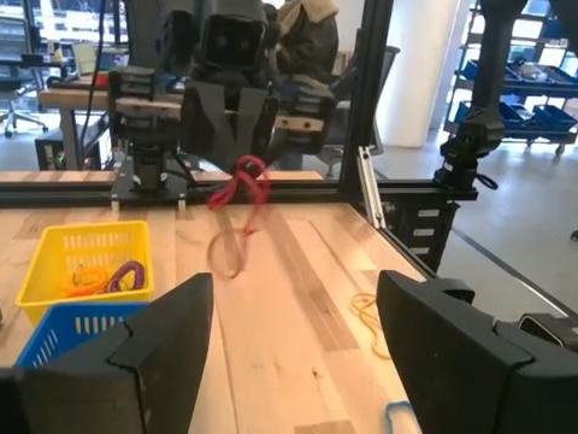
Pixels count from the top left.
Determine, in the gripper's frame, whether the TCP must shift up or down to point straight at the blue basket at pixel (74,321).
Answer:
In the gripper frame, the vertical direction toward the blue basket at pixel (74,321) is down.
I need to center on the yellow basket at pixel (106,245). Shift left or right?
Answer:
Looks like left.
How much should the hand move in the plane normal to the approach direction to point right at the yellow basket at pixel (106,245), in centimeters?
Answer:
The alignment correction needed for the yellow basket at pixel (106,245) in the tool frame is 20.1 centimeters to the left and 13.1 centimeters down.
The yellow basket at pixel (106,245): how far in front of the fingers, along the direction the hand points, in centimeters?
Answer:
The yellow basket at pixel (106,245) is 33.0 centimeters ahead.
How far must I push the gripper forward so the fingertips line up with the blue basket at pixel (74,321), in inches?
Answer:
Around 7.1 inches forward.
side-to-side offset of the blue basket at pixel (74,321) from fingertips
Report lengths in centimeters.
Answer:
Best guess: 17.2 centimeters to the left.
